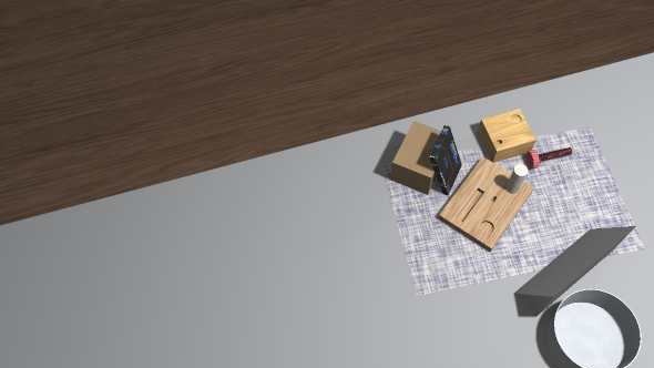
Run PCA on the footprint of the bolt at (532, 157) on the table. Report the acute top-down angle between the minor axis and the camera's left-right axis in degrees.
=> 81 deg
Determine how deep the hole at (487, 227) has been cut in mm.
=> 6 millimetres
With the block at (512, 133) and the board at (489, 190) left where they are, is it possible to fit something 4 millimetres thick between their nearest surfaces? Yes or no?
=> yes
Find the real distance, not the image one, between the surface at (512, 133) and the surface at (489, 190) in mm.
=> 97 millimetres
